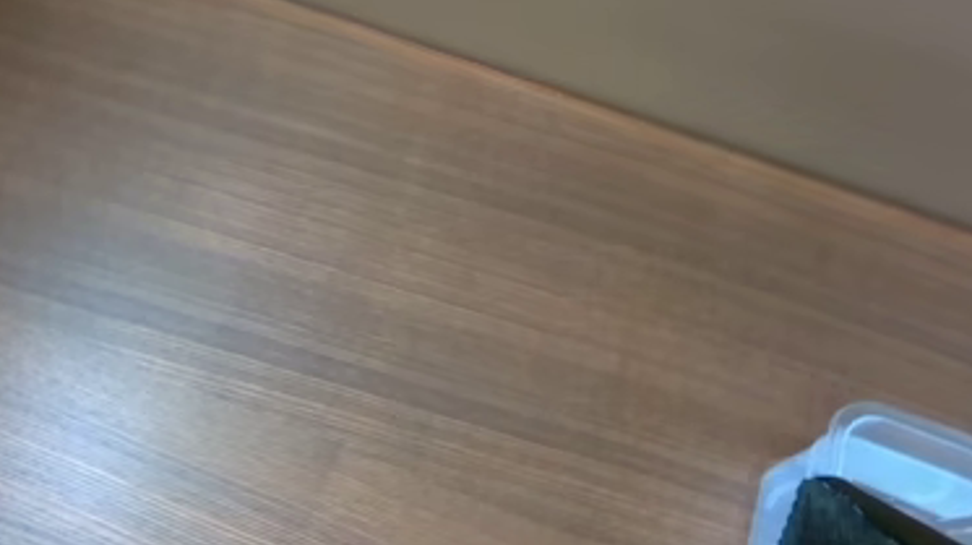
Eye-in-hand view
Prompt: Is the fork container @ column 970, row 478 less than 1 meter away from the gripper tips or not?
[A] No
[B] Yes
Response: B

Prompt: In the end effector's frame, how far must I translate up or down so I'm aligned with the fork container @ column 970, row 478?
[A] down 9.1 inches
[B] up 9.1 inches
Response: A

